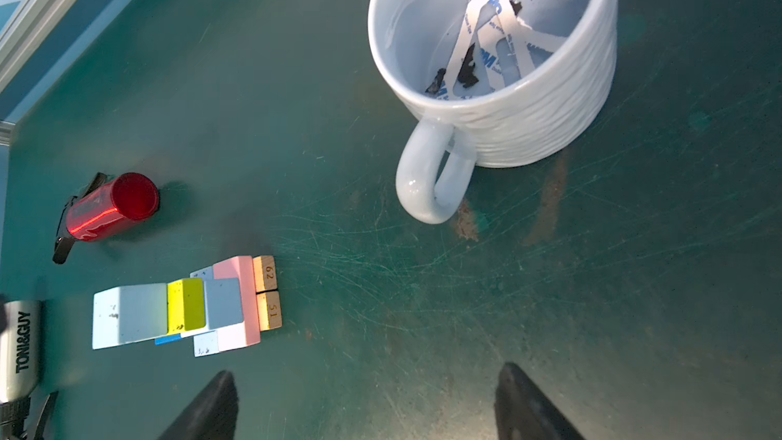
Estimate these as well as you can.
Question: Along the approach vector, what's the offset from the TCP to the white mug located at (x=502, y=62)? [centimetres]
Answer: About 14.3 cm.

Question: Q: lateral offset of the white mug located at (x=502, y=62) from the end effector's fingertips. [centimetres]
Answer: 8.5 cm right.

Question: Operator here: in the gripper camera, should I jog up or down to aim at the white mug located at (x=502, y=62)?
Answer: Up.

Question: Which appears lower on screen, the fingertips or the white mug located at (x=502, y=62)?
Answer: The fingertips.

